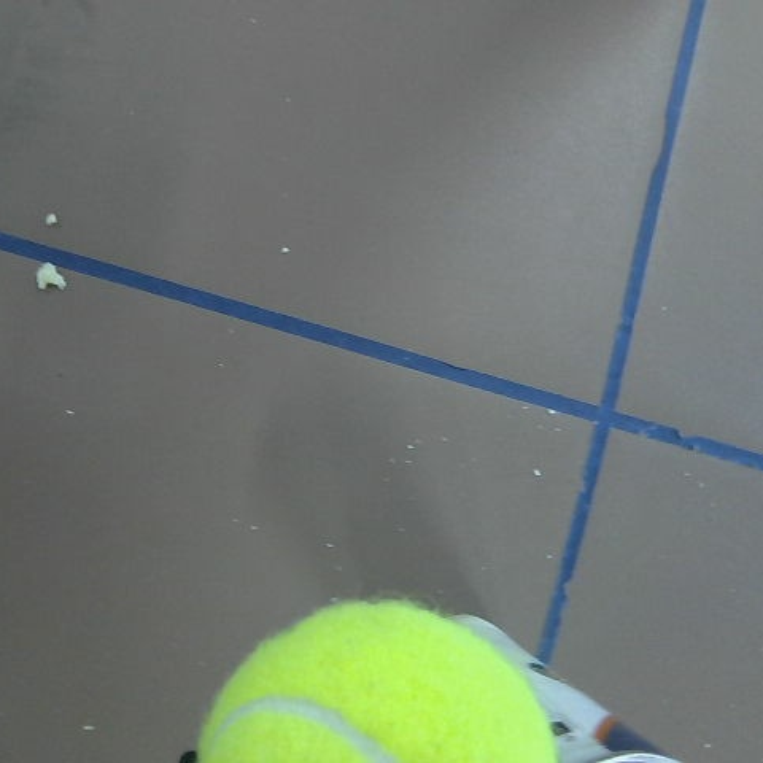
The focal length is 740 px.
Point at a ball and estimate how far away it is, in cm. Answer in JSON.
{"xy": [367, 682], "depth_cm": 15.0}
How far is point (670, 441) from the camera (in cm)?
45.1
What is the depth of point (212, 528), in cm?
42.4
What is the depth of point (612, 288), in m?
0.455
